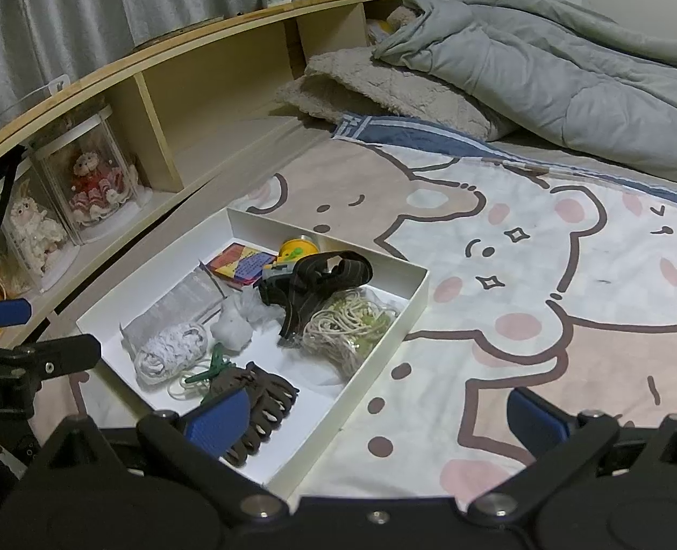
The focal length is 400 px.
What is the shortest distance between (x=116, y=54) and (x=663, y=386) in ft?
3.94

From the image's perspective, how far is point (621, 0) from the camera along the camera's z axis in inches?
29.10

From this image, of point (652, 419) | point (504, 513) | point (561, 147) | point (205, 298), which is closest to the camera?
point (504, 513)

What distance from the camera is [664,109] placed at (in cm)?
53.6

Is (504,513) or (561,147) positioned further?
(561,147)

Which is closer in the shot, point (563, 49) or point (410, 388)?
point (410, 388)

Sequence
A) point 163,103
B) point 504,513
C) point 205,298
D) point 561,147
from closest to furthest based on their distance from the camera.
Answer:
point 504,513, point 205,298, point 561,147, point 163,103

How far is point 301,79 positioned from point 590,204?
0.71 meters

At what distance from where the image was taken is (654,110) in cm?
54.7

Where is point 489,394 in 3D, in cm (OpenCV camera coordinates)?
(13.2, 10.5, 32.6)

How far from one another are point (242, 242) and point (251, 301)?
0.18 meters

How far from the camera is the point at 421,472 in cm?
28.3

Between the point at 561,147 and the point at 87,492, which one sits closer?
the point at 87,492

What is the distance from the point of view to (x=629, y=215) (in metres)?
0.45

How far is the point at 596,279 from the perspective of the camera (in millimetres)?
401

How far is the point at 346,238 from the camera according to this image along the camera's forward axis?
0.56m

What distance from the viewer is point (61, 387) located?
0.39 meters

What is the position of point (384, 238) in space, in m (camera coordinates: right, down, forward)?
(0.062, -0.050, 0.548)

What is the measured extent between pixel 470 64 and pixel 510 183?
0.29 m

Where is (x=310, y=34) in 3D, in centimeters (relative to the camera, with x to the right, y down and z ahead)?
(-10.8, -76.5, 111.4)

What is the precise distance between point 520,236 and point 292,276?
0.30m

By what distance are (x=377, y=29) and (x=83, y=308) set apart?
1198 mm

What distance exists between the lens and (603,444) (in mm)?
64
